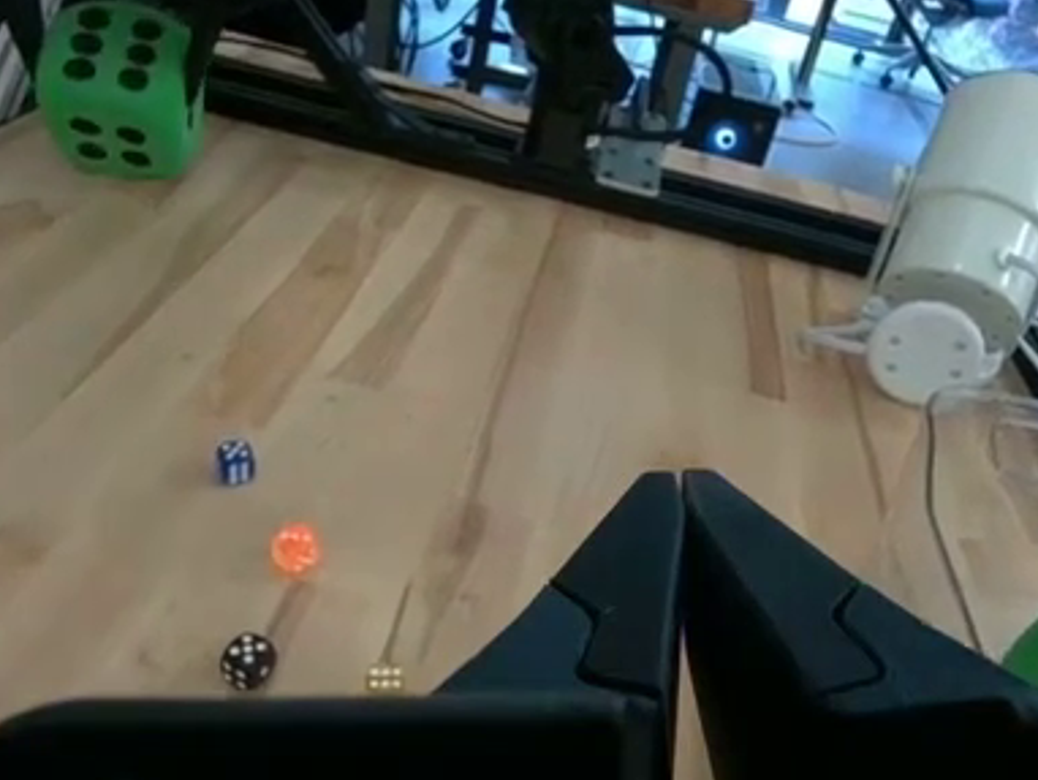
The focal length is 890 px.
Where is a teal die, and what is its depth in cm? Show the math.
Position in the image: (123, 118)
Edge pixels: (119, 1), (119, 175)
Apparent span = 175 - 1 = 174 px
Actual span ≈ 10.3 cm
Distance = focal length · actual span / apparent span = 890 · 10.3 / 174 = 52.7 cm
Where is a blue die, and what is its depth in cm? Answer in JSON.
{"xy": [232, 452], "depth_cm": 37.7}
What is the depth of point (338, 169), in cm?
64.7
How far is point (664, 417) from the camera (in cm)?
49.1
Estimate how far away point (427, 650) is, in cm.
33.5
